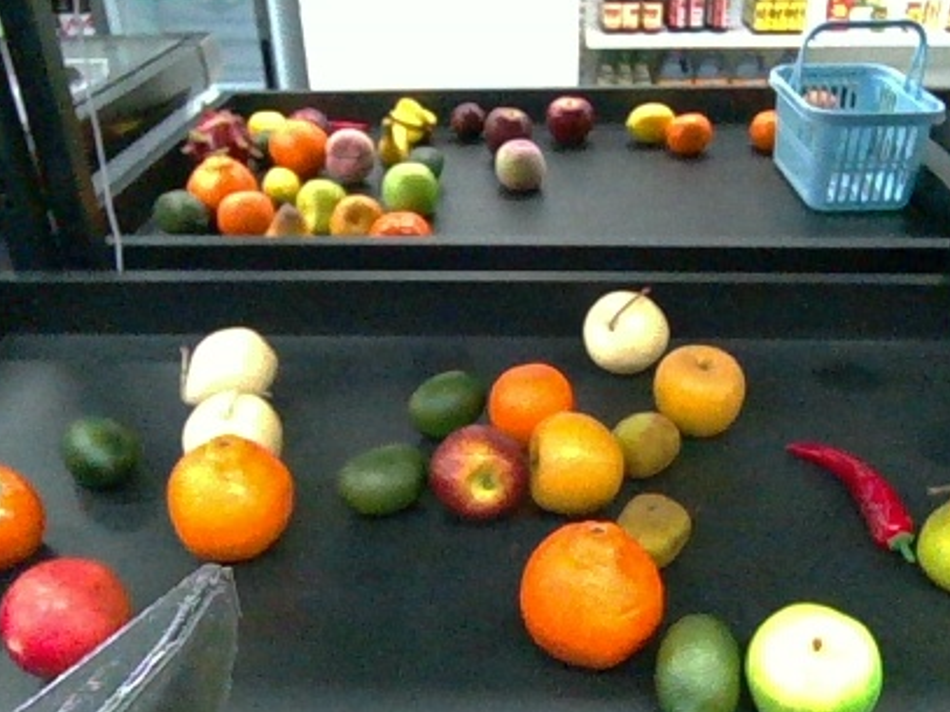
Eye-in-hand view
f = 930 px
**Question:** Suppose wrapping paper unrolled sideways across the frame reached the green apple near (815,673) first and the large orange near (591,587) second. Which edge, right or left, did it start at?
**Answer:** right

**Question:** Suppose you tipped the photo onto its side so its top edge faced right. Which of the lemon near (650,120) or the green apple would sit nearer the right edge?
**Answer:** the lemon

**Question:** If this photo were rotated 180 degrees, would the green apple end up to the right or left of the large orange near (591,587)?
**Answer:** left

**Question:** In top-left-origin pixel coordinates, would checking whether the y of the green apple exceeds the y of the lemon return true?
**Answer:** yes

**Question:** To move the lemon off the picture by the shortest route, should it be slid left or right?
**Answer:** right

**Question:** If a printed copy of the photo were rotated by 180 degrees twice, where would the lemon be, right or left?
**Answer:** right

